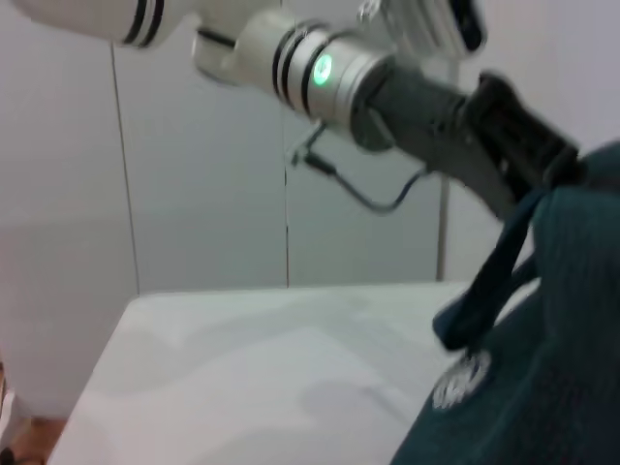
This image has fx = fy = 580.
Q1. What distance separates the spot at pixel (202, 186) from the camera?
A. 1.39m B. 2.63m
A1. A. 1.39m

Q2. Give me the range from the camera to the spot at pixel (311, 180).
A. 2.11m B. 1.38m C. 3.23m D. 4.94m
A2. B. 1.38m

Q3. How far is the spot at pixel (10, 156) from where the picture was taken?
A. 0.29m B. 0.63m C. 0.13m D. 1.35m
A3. D. 1.35m

